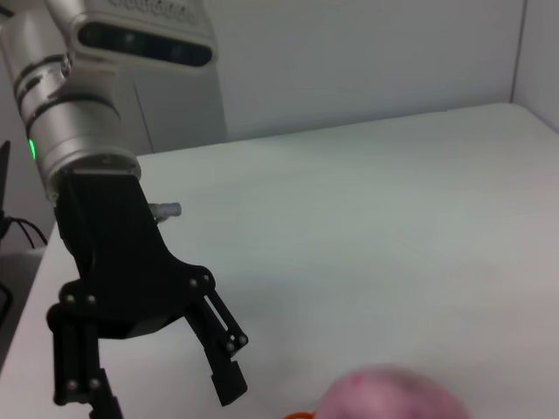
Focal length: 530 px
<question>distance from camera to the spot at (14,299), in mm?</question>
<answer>800</answer>
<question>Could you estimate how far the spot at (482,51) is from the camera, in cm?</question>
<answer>68.4</answer>
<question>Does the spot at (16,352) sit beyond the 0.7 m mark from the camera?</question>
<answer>No.</answer>
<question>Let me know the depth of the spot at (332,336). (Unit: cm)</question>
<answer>41.2</answer>
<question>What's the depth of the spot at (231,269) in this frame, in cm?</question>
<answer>48.9</answer>
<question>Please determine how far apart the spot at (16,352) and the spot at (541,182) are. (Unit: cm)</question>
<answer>51.9</answer>
